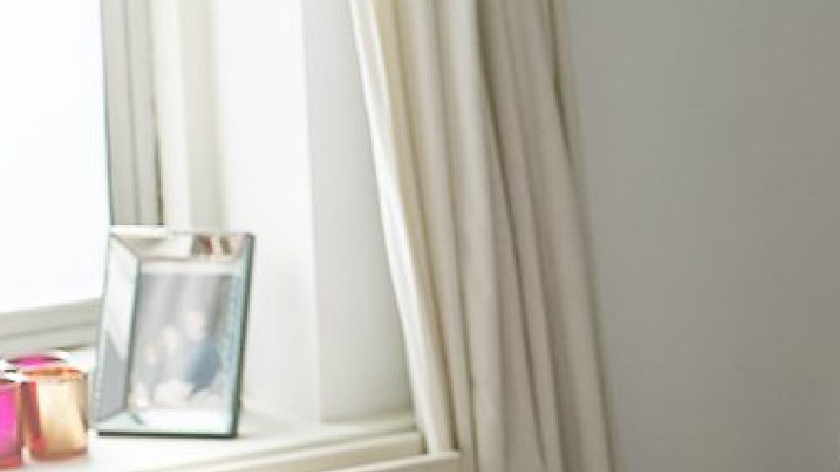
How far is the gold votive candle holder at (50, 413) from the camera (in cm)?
255.1
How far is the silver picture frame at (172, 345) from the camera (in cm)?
265.4
